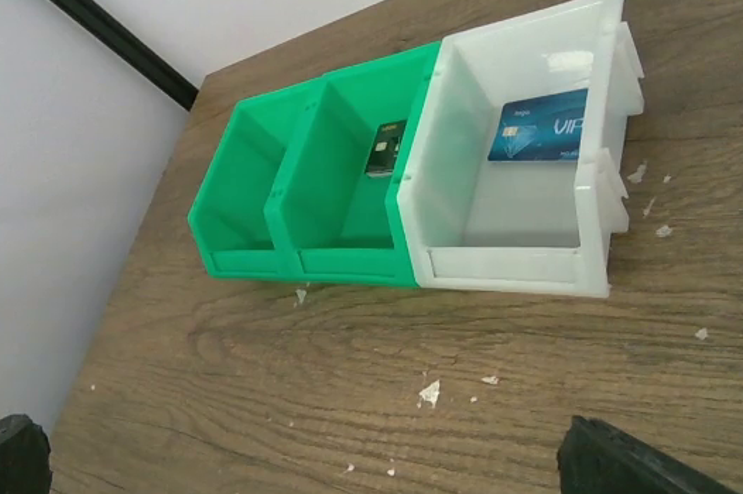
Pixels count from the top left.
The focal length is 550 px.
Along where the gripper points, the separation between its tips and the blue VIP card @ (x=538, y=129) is 33.6 centimetres.
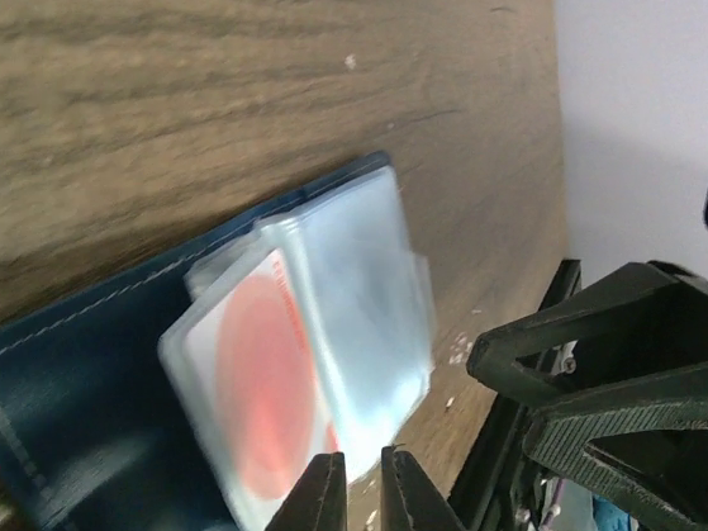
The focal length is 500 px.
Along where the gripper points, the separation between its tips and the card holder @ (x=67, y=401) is 0.7 centimetres.
